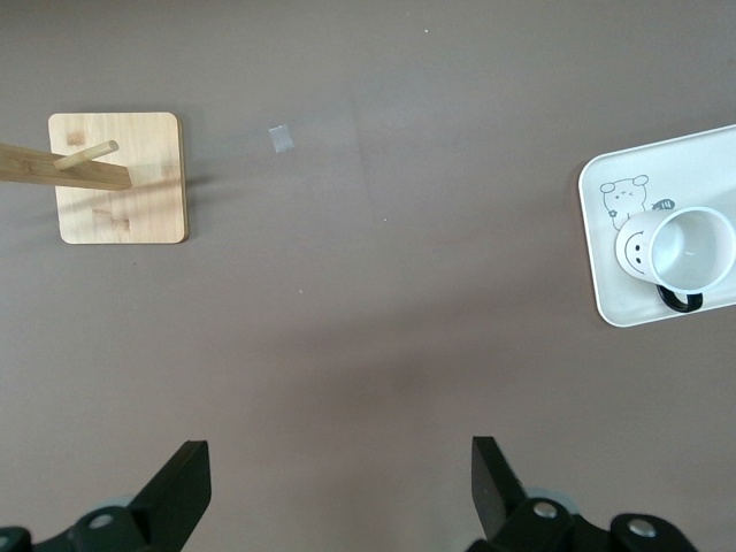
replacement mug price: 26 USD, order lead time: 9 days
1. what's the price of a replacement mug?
A replacement mug costs 26 USD.
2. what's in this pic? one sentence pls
A gripper's two black fingers are over a grey-brown surface with a wooden stand on the left and a white mug on a white tray on the right.
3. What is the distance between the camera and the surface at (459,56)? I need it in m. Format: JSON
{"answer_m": 0.532}
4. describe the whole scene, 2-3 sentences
The camera looks down on a plain grey-brown surface, with two black gripper fingers at the bottom edge. A wooden stand with a square base, a post and a peg is at the upper left, and a white tray with a cartoon animal drawing holds a smiley-face mug at the right. A small pale piece of what looks like tape is stuck near the top middle.
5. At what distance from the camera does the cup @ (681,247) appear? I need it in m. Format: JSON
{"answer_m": 0.549}
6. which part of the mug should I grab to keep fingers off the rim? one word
Handle
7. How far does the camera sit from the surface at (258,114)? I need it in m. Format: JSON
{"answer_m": 0.547}
